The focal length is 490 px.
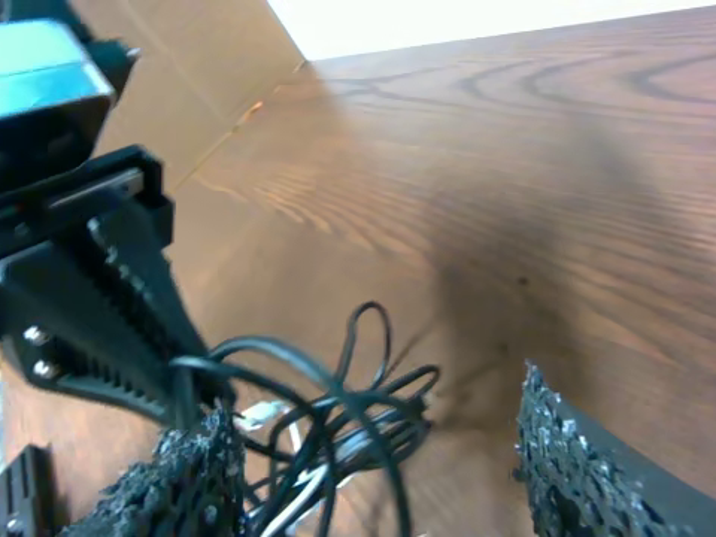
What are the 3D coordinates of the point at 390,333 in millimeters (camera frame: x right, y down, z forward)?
(26, 52, 388)

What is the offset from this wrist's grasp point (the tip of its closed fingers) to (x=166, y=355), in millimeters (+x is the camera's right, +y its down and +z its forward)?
(-65, -5, 68)

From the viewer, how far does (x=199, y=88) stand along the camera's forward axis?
0.890 m

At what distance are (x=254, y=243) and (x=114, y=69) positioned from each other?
0.476 meters

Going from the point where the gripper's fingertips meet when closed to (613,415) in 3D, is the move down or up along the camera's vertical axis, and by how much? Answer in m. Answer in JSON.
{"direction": "down", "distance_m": 0.046}

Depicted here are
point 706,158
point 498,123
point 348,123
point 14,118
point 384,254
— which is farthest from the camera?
point 348,123

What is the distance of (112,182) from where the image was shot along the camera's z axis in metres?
0.187

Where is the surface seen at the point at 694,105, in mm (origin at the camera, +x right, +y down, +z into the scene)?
(260, -126, 368)

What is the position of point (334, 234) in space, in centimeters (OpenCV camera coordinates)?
(-2.5, -3.6, 52.1)

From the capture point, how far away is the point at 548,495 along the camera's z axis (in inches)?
3.11

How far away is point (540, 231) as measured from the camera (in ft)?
1.216

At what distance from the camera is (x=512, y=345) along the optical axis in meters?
0.323

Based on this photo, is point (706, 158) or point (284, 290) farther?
point (284, 290)

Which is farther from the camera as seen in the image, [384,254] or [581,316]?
[384,254]

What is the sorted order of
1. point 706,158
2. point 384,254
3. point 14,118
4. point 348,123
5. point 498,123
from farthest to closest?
1. point 348,123
2. point 498,123
3. point 384,254
4. point 706,158
5. point 14,118

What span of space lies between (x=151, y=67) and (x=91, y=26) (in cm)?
10.3

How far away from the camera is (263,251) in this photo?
1.917 ft

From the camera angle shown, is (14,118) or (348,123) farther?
(348,123)

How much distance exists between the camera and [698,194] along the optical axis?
317mm

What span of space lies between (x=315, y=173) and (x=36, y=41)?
0.524 m

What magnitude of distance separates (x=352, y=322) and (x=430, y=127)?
26.8cm

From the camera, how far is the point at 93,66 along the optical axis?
5.09 inches

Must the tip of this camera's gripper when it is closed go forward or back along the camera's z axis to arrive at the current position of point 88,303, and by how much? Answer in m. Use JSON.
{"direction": "forward", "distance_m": 0.059}

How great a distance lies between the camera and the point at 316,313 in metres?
0.454

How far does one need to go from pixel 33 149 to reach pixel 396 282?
0.317m

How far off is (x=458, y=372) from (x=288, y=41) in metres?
0.850

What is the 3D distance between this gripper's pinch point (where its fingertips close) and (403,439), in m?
0.232
